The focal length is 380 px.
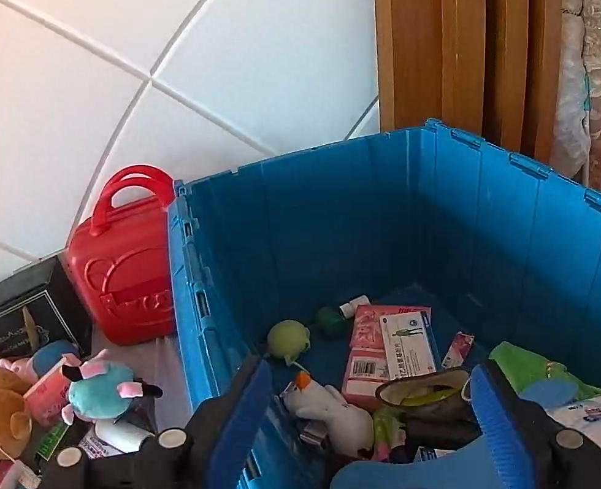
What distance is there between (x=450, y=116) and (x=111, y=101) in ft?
2.088

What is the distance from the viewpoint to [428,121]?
1.732 ft

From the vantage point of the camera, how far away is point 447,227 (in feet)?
1.754

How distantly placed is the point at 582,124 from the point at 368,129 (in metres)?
0.587

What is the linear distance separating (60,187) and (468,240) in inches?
27.80

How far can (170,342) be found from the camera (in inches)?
24.61

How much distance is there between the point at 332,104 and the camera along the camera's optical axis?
72.2cm

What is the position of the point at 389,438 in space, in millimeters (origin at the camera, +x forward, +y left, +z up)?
(375, -93, -218)

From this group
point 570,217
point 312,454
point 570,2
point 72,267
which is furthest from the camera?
point 570,2

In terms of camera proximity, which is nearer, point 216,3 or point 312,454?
point 312,454

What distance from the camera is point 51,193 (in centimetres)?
59.6

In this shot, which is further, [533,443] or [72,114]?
[72,114]

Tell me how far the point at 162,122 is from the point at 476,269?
22.72 inches

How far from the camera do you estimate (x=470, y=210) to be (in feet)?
1.565

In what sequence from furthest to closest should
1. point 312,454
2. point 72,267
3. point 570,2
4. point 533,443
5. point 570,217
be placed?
point 570,2 → point 72,267 → point 312,454 → point 570,217 → point 533,443

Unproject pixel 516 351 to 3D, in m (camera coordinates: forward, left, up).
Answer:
(0.348, -0.230, -0.116)

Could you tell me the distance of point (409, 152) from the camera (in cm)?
54.6

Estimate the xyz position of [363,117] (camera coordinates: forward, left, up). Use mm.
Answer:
(760, -127, 270)

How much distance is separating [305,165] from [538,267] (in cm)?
32.7

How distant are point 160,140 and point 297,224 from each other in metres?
0.317

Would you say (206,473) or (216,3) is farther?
(216,3)

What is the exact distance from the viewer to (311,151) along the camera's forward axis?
50.1 centimetres

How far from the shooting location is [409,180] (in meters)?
0.566
